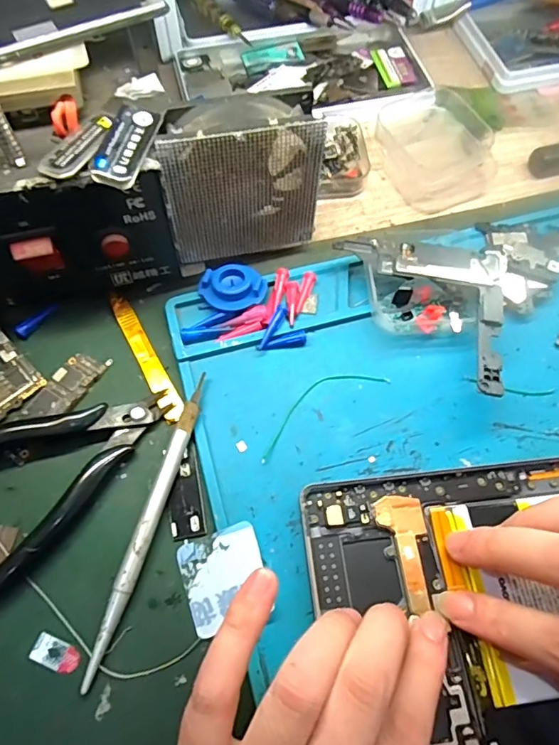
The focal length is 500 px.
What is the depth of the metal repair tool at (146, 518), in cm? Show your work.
Edges: (205, 375), (83, 695)
Actual size parallel to the image plane ≈ 15.8 cm
Size in pixels = √((205 − 83)² + (695 − 375)²) = 342 px
Distance from the camera = focal length × actual size ÷ size in pixels = 500 × 15.8 ÷ 342 = 23.1 cm
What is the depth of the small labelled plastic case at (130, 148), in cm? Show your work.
Edges: (142, 108), (107, 185)
Actual size parallel to the image plane ≈ 3.6 cm
Size in pixels = √((142 − 107)² + (185 − 108)²) = 85 px
Distance from the camera = focal length × actual size ÷ size in pixels = 500 × 3.6 ÷ 85 = 21.2 cm
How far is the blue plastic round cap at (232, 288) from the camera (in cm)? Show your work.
Edges: (198, 289), (267, 289)
Actual size parallel to the image plane ≈ 3.9 cm
Size in pixels = 267 − 198 = 69 px
Distance from the camera = focal length × actual size ÷ size in pixels = 500 × 3.9 ÷ 69 = 28.3 cm
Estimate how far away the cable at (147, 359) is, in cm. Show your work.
Edges: (113, 294), (179, 419)
Actual size parallel to the image plane ≈ 7.6 cm
Size in pixels = √((179 − 113)² + (419 − 294)²) = 141 px
Distance from the camera = focal length × actual size ÷ size in pixels = 500 × 7.6 ÷ 141 = 27.0 cm
